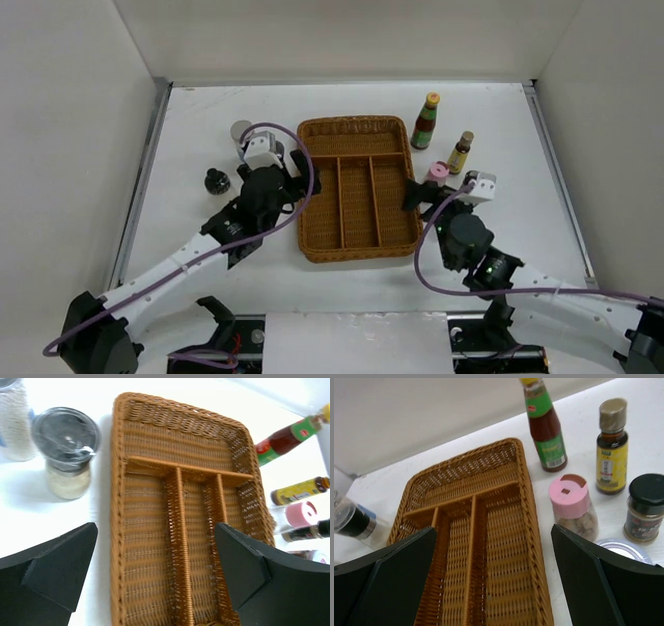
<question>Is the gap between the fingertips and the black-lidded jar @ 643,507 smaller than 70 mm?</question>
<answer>No.</answer>
